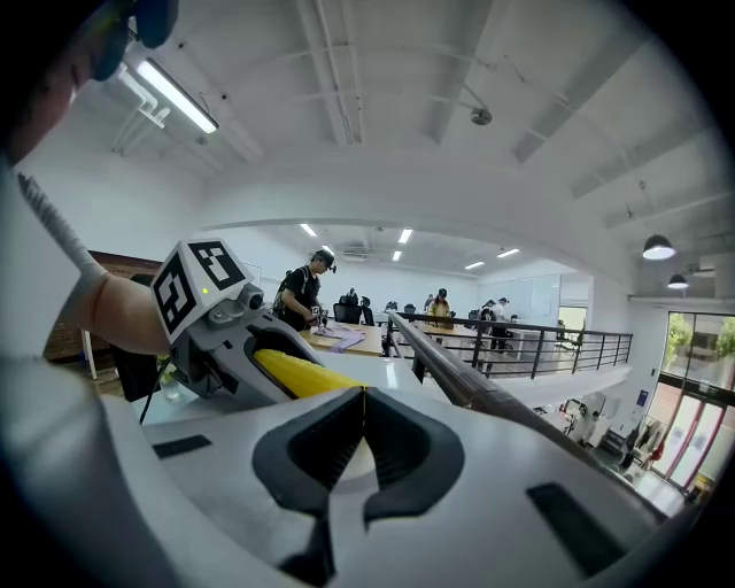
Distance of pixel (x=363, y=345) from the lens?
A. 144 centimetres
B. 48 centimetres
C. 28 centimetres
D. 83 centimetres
A

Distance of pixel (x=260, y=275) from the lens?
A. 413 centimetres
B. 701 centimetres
A

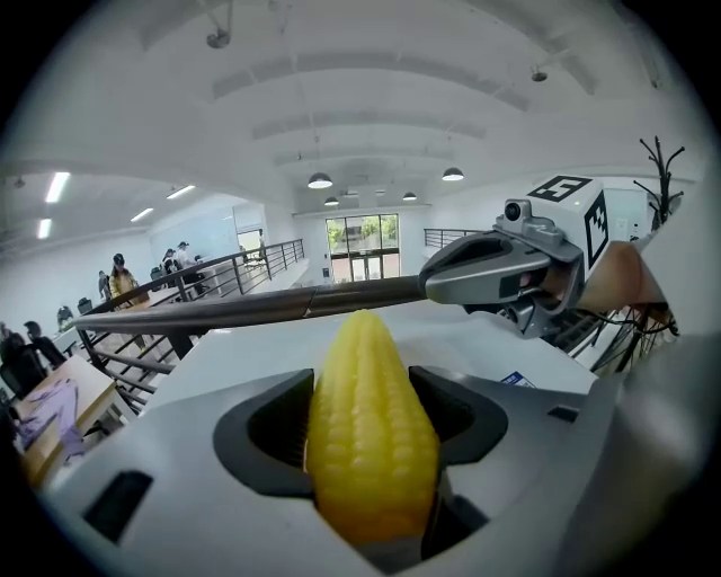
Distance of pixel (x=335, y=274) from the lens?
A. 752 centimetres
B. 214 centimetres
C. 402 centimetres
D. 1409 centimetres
A

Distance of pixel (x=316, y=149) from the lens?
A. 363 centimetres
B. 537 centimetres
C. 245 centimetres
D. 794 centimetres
A

